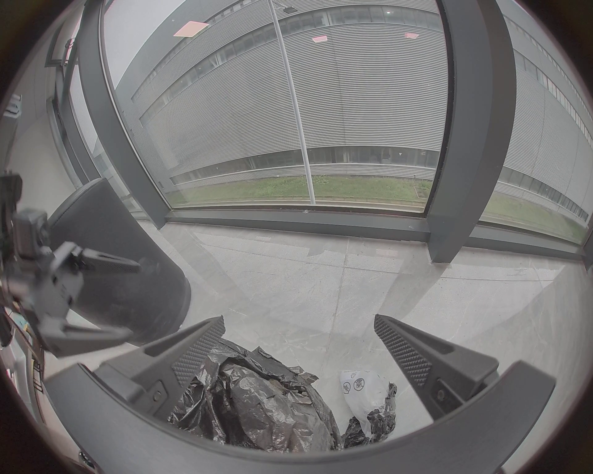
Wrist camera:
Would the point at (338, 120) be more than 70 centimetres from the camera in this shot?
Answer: nope
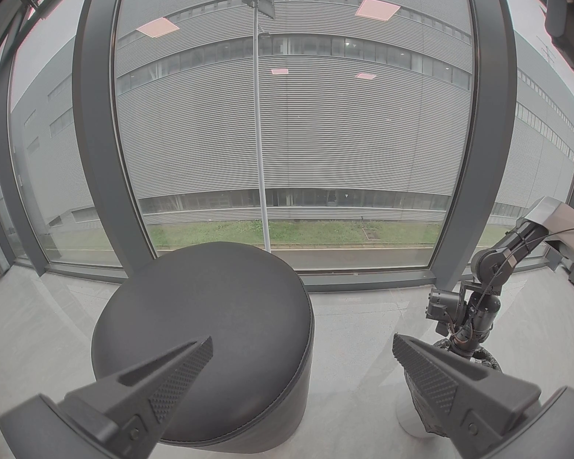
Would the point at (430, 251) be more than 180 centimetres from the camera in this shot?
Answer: nope
